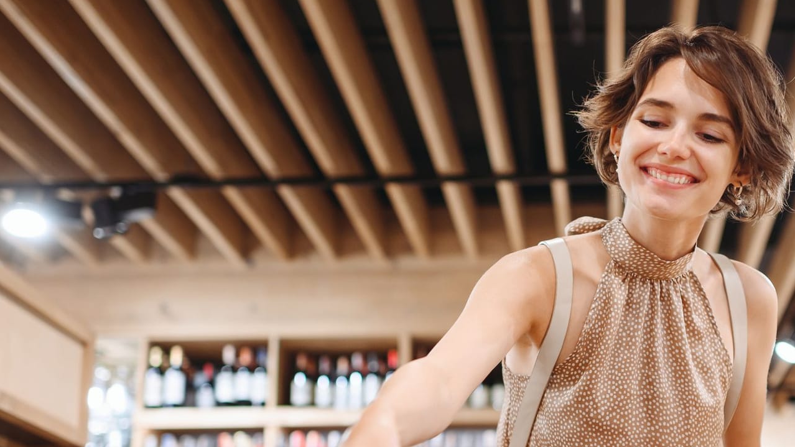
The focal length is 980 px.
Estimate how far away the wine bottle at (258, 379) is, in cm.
562.9
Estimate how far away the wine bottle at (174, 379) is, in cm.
568.0
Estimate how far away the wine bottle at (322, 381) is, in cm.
556.6
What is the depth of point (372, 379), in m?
5.688
